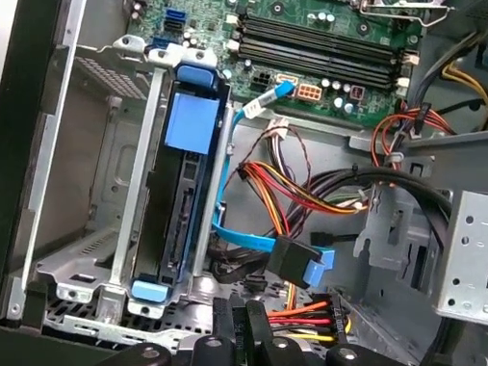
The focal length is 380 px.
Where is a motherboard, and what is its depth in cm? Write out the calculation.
Position in the image: (270, 1)
Edges: (128, 30), (421, 30)
Apparent size = 421 − 128 = 293 px
True size ≈ 24.7 cm
Distance from the camera = focal length × true size ÷ apparent size = 380 × 24.7 ÷ 293 = 32.0 cm
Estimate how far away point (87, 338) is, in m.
0.172
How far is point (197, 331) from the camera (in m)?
0.178
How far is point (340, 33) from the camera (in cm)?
32.0
